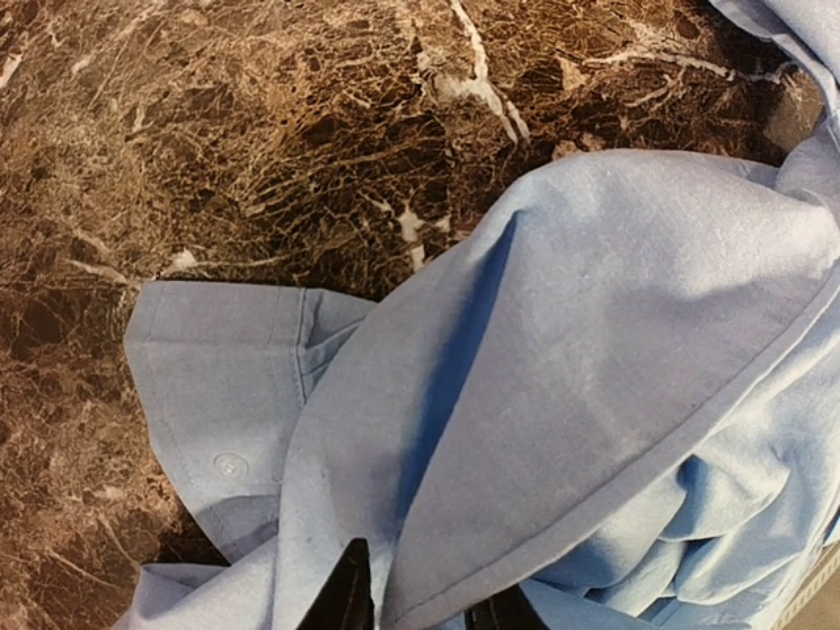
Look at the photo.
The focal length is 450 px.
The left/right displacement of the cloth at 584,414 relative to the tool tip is 0.03 m to the right.
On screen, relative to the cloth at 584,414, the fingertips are lower.
